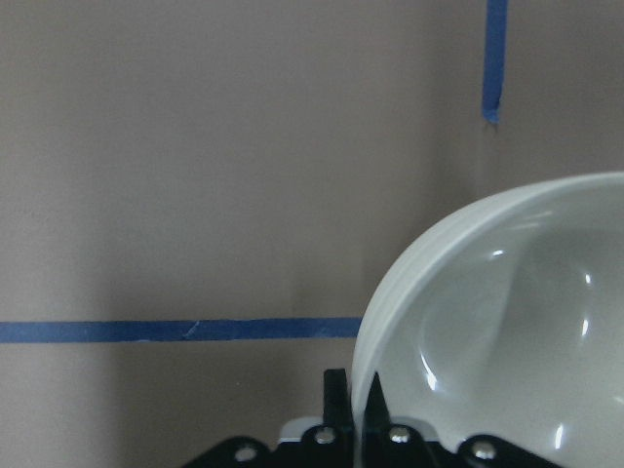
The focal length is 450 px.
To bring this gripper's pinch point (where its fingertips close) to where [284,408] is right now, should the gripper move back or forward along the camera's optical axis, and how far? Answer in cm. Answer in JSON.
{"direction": "forward", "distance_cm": 5.2}

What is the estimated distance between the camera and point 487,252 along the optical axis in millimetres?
195

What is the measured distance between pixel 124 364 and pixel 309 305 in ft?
0.290

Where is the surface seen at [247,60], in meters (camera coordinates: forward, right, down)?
(0.195, -0.030, -0.074)

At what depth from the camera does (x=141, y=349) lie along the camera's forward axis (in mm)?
205

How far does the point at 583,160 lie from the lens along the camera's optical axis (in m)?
0.210

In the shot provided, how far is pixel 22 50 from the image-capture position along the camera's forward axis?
0.188m

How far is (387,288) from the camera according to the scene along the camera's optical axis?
17.3 centimetres

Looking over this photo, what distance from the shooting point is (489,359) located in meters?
0.206

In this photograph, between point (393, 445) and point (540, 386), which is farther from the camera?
point (540, 386)

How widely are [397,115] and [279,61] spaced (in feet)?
0.187

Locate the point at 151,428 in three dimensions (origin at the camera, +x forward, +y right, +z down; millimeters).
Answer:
(210, -77, 91)

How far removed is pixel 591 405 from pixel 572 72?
0.149 meters

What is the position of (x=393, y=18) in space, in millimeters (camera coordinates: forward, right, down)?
(197, 34, -94)

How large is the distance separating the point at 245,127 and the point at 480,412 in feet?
0.544

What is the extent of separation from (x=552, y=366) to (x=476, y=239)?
2.81 inches

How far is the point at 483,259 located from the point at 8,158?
0.209 meters

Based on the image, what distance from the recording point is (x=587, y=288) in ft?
0.650

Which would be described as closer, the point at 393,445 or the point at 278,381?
the point at 393,445

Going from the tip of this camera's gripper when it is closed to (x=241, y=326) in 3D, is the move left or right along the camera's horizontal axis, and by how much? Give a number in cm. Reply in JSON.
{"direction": "left", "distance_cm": 4.6}

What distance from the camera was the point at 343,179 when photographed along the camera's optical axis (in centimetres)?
20.3

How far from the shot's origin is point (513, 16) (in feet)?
0.658

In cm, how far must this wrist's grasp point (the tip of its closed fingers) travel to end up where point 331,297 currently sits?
5.6

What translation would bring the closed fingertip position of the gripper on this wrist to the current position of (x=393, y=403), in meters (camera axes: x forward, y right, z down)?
(0.030, 0.021, 0.013)
